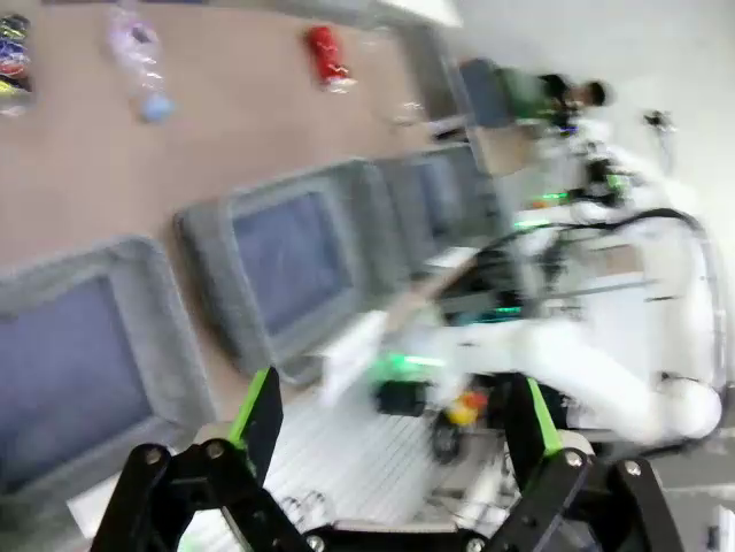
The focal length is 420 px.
**Relative to the spot at <580, 504>, how far back does the spot at <249, 120> sit? I need it in centimeters.**
47.8 cm, approximately.

**Estimate how far from the lens the spot at <333, 52> is. I need it in centimeters.**
Its depth is about 66.9 cm.

**How far off is the spot at <176, 377> from whoever took this picture? I need it in centimeters.**
40.2 cm.

**So how far is the spot at <587, 43> from the spot at <176, 377>? I need it in centimeters.**
They're about 351.0 cm apart.

**How far would I have to move to get from the spot at <239, 331> to the spot at <580, 504> in a straight line? I need it in centimeters.**
It comes to 40.4 cm.

